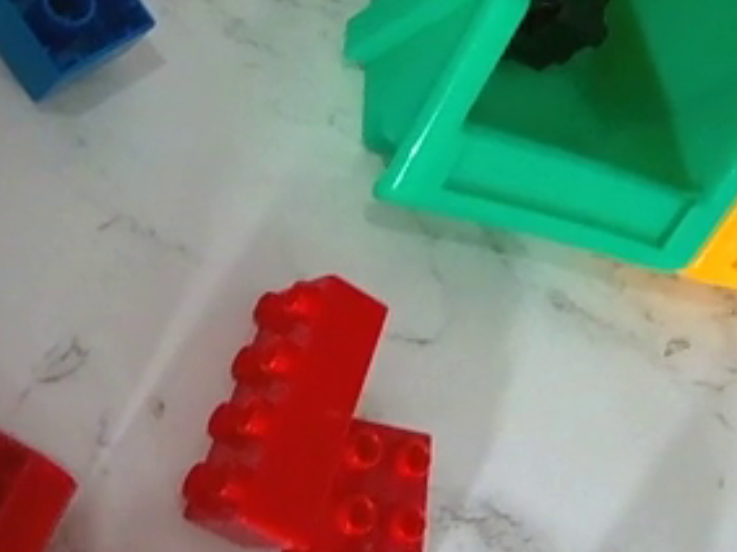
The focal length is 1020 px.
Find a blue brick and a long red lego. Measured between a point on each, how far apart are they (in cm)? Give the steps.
Blue brick: at (55, 6), depth ≈ 25.4 cm
Long red lego: at (256, 488), depth ≈ 23.0 cm
Offset in the image plane ≈ 12.4 cm
Depth offset = 25.4 − 23.0 = 2.4 cm
Total distance = √(offset in the image plane² + depth offset²) = √(12.4² + 2.4²) = 12.6 cm
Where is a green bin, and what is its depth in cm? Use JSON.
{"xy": [634, 183], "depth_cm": 31.0}
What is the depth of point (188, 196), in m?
0.276
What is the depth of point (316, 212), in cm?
29.8
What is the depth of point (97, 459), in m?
0.242
